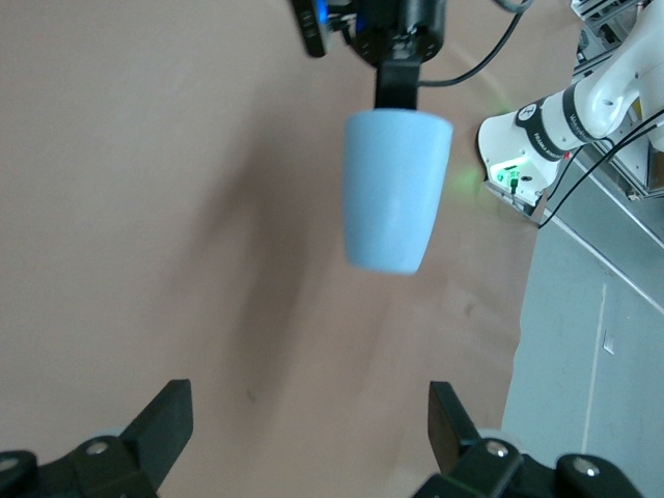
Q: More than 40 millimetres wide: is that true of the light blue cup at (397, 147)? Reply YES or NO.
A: YES
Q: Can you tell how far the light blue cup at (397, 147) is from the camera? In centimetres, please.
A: ~29.2 centimetres
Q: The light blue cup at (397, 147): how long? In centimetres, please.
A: ~12.1 centimetres
